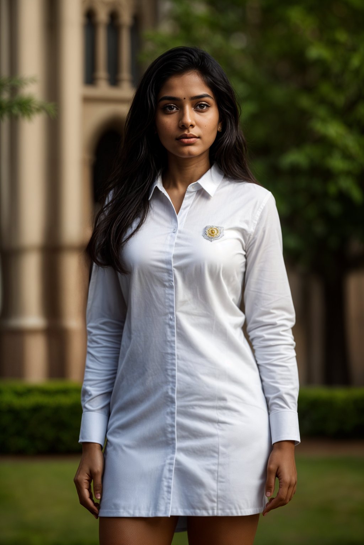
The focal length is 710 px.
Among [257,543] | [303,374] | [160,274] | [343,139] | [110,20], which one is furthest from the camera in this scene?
[303,374]

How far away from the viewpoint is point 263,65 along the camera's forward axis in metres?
9.97

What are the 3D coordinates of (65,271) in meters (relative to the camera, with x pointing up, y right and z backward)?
(0.01, -1.62, -9.78)

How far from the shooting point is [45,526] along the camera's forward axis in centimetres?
529

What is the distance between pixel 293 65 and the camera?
9875 millimetres

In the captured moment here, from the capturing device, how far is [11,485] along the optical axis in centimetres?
645

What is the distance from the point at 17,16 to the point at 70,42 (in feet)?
2.57

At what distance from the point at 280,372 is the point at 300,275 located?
432 inches

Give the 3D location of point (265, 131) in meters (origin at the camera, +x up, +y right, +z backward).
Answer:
(1.89, 1.12, -9.42)

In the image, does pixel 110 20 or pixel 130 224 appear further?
pixel 110 20

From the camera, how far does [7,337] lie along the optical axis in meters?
9.62

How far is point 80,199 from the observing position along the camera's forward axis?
977 cm

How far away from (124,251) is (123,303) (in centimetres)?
19

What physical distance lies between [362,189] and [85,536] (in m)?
6.14

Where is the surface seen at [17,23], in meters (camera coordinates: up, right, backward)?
(3.37, -2.22, -9.53)

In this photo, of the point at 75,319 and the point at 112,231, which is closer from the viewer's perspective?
the point at 112,231

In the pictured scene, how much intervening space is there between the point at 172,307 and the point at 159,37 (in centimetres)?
739

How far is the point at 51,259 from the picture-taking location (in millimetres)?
9805

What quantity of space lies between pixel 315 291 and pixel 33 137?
6162mm

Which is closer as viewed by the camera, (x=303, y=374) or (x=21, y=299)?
(x=21, y=299)

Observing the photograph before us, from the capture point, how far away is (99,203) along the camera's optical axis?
2.02m

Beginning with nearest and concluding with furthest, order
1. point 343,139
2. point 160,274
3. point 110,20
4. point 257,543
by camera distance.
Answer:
point 160,274 → point 257,543 → point 343,139 → point 110,20

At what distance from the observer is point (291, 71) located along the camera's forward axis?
32.9ft
